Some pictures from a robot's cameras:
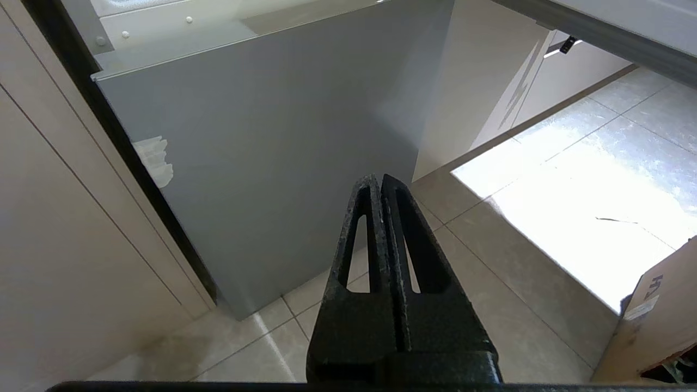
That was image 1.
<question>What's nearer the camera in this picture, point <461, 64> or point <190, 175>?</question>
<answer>point <190, 175></answer>
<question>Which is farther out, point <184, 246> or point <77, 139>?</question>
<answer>point <184, 246></answer>
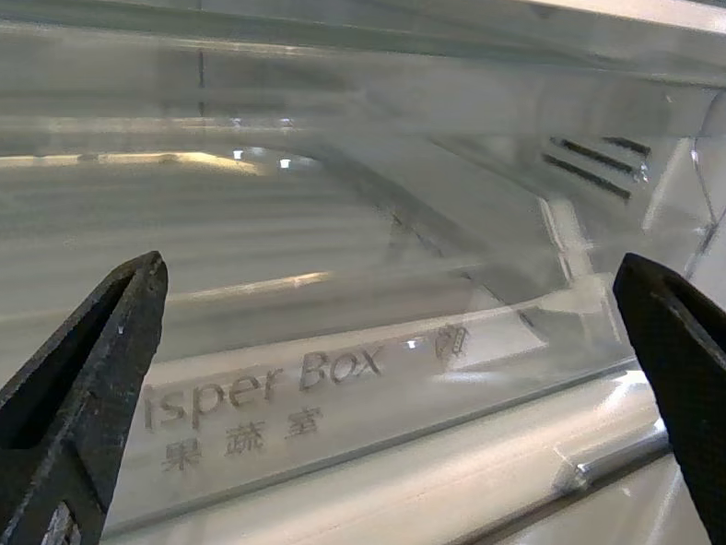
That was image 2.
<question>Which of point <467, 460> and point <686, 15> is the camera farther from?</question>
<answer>point <467, 460></answer>
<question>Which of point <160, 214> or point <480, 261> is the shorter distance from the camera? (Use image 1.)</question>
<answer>point <160, 214></answer>
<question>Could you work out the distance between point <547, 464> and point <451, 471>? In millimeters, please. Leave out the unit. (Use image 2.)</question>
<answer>61</answer>
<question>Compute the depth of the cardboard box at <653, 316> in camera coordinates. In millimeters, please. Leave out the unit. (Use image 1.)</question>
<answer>904</answer>
